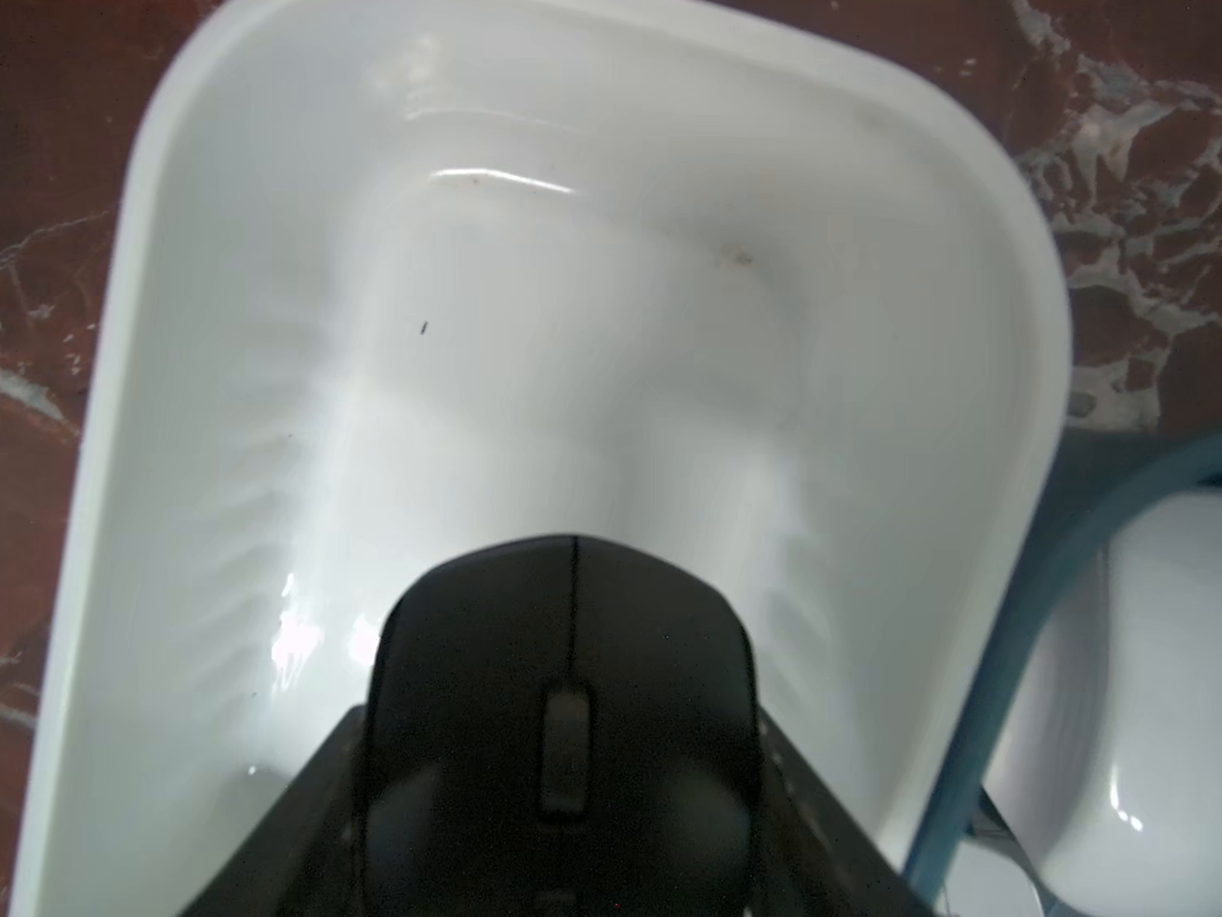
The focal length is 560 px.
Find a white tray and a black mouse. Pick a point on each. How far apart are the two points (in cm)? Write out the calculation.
White tray: pixel (565, 254), depth ≈ 15.5 cm
Black mouse: pixel (559, 784), depth ≈ 6.9 cm
Gap across the image ≈ 8.5 cm
Depth gap = 15.5 − 6.9 = 8.6 cm
Total distance = √(gap across the image² + depth gap²) = √(8.5² + 8.6²) = 12.1 cm
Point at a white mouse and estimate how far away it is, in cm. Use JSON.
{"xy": [1170, 746], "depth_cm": 13.3}
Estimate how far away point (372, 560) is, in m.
0.170
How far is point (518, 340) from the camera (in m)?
0.160
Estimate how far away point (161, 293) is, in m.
0.108
